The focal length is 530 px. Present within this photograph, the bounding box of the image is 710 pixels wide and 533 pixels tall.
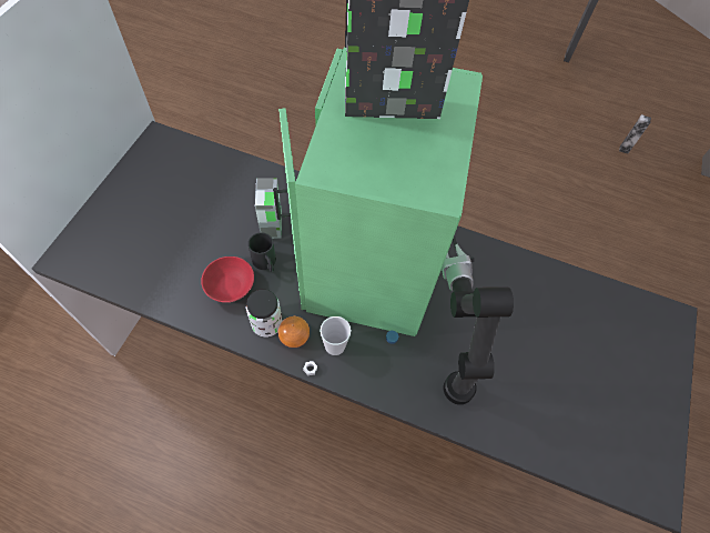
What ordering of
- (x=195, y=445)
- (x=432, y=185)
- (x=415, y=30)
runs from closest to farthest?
1. (x=415, y=30)
2. (x=432, y=185)
3. (x=195, y=445)

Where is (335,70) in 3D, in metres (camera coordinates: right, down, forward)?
(-0.043, -0.429, 1.159)

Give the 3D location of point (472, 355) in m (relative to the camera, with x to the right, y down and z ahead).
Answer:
(0.265, 0.202, 1.198)

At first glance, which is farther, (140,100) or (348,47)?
(140,100)

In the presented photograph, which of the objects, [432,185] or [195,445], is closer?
[432,185]

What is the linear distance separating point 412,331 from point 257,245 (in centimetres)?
51.6

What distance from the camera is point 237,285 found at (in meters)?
1.53

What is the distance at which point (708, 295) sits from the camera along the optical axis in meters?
2.40

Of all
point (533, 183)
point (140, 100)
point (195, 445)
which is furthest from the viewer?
point (533, 183)

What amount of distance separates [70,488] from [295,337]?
116.9 cm

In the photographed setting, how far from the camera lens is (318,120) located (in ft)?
3.55

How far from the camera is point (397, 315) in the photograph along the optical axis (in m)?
1.39

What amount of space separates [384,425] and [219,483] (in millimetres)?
644

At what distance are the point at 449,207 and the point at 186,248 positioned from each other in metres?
0.91

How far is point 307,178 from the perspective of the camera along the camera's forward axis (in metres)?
1.01

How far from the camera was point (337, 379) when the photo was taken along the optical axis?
140.8 cm

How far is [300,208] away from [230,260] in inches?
21.10

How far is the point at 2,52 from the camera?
121.1cm

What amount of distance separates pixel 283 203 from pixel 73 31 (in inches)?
28.33

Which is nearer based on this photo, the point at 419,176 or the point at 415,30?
the point at 415,30

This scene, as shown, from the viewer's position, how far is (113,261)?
61.17 inches

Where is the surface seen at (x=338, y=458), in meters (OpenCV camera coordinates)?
(-0.060, 0.717, 1.983)

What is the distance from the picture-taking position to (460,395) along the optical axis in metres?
1.36
